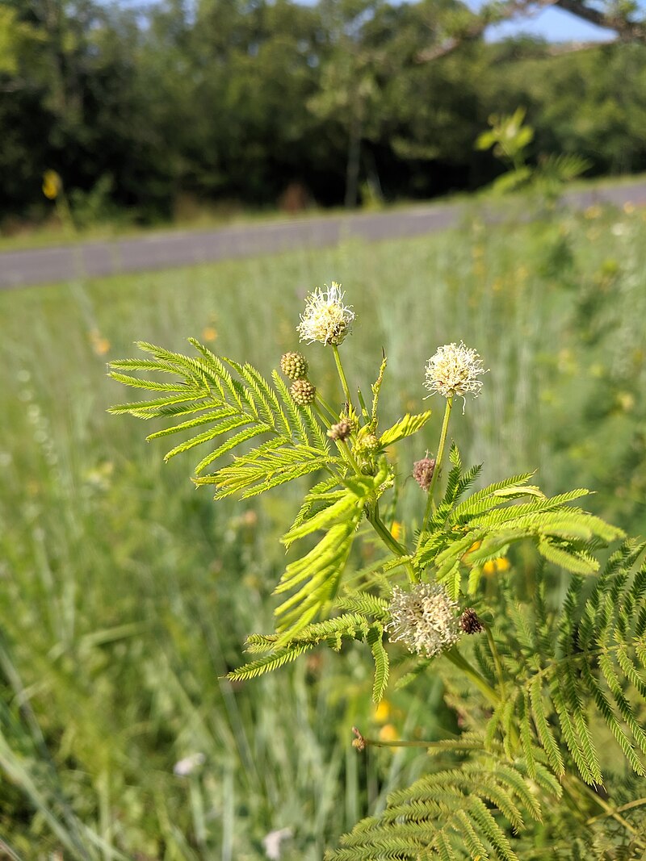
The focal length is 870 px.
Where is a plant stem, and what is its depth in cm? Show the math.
Location: (437, 467)
Opposite edges: (417, 545), (450, 397)
Size in the image = √((450 - 417)² + (545 - 397)²) = 152 px
Physical size ≈ 3.9 cm
Distance from the camera = focal length · physical size / size in the image = 870 · 3.9 / 152 = 22.3 cm
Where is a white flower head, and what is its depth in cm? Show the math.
Location: (424, 619)
Opposite edges: (394, 588), (450, 645)
Size in the image = √((450 - 394)² + (645 - 588)²) = 80 px
Physical size ≈ 2.0 cm
Distance from the camera = focal length · physical size / size in the image = 870 · 2.0 / 80 = 21.8 cm
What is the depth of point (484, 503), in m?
0.216
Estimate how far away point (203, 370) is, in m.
0.230
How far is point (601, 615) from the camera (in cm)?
23.6
